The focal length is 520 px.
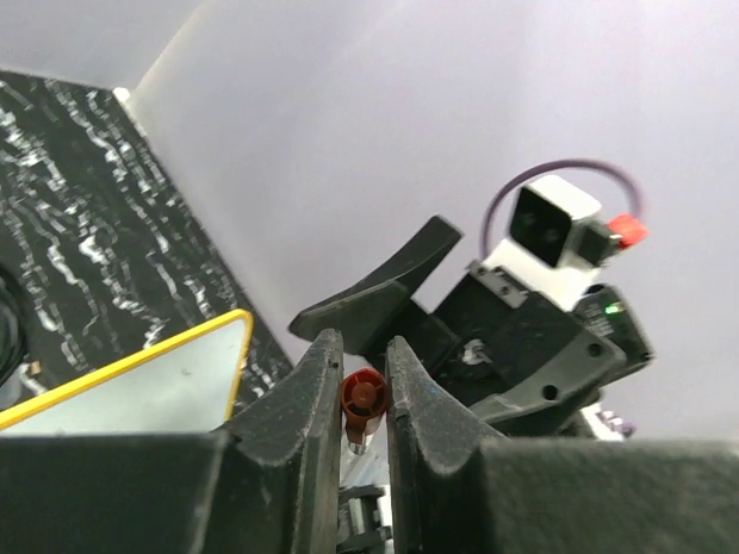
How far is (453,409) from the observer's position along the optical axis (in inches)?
3.58

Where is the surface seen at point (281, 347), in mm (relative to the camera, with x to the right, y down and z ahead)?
(-147, 119, 871)

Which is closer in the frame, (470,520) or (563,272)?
(470,520)

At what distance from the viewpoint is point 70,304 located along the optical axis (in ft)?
1.918

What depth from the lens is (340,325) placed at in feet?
0.923

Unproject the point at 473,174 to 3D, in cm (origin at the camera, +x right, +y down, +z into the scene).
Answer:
(15.2, -14.9, 75.1)

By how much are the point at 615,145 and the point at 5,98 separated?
0.809 metres

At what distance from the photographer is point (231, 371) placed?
43.7 cm

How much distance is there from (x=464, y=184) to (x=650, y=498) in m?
0.753

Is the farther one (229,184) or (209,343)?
(229,184)

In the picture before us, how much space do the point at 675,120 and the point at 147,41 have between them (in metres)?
0.800

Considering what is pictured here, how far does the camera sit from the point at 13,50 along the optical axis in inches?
27.27

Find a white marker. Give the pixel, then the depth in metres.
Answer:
[364, 396], 0.129 metres

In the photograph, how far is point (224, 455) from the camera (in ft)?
0.123

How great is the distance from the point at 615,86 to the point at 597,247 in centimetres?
48.5

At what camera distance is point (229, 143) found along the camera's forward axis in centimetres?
87.7

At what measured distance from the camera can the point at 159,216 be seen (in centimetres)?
79.9

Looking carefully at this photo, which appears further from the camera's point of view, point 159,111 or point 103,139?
point 159,111
